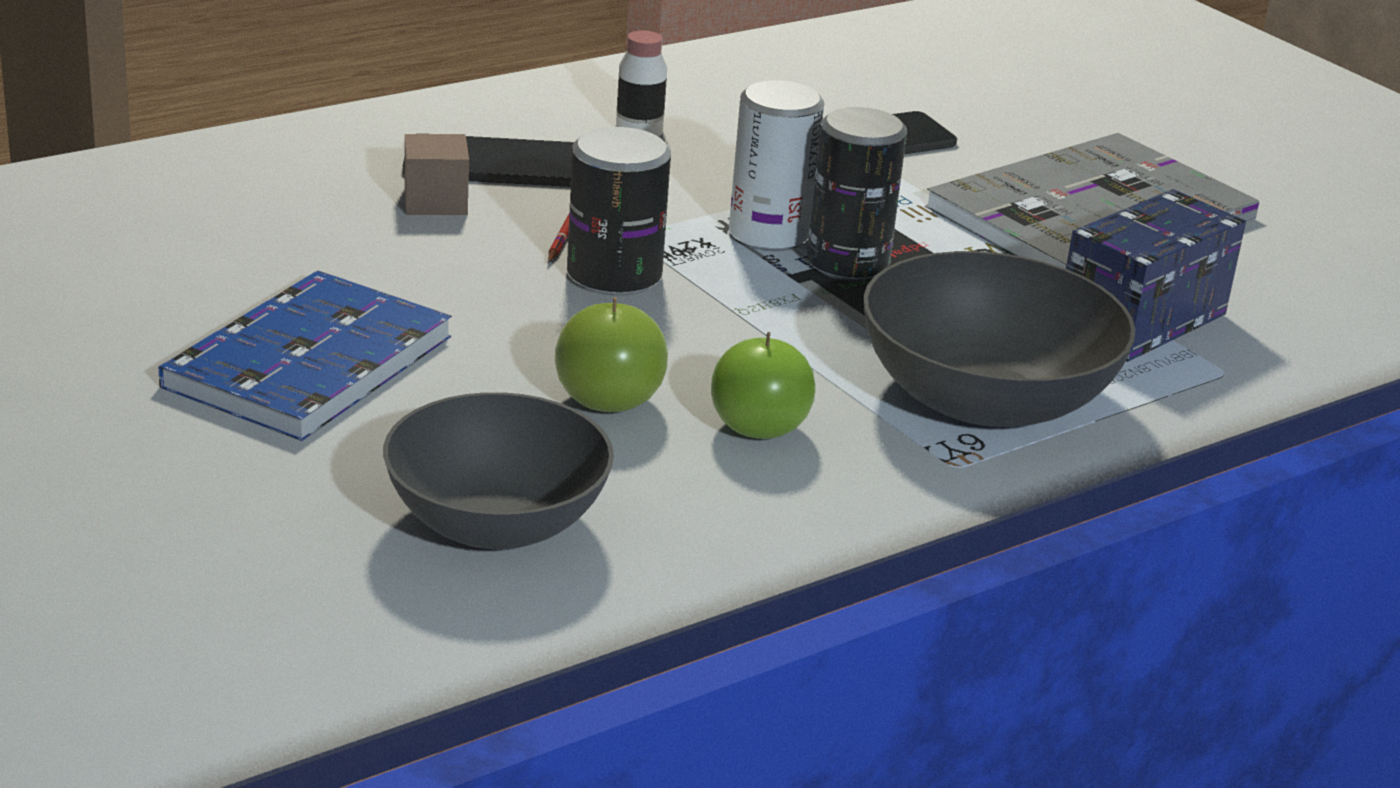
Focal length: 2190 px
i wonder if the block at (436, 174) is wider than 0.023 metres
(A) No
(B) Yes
B
